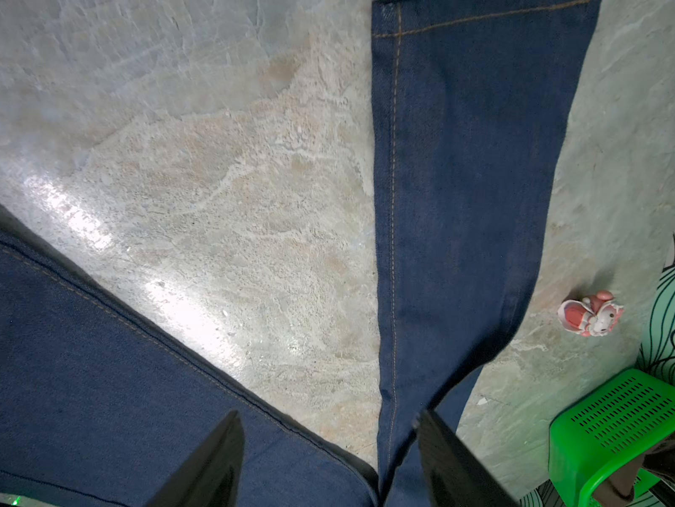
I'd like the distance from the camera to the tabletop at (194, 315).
The depth is 20 cm.
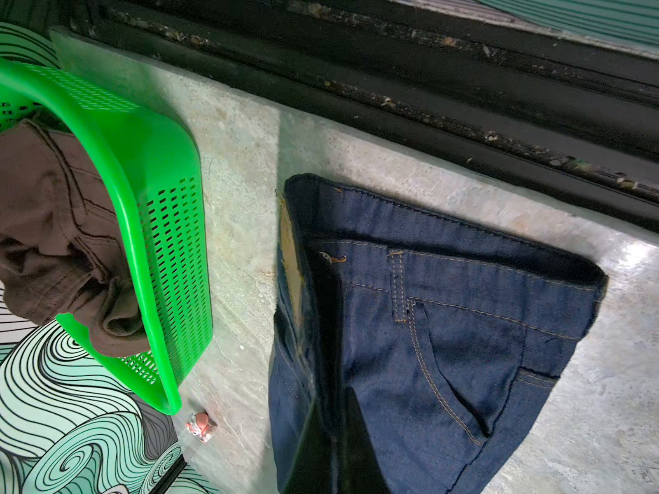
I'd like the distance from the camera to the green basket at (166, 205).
The depth is 23 cm.
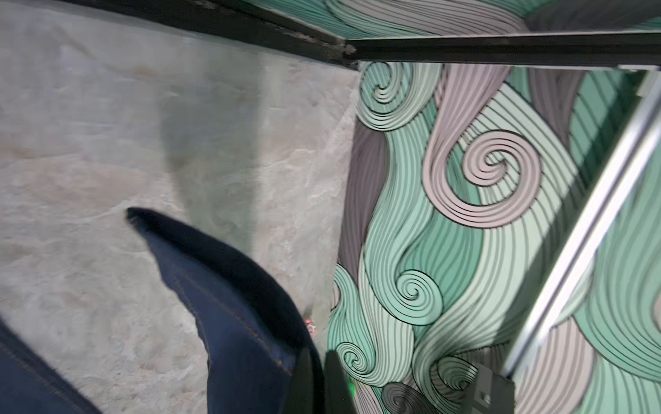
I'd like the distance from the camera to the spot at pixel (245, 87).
The depth is 29 cm.
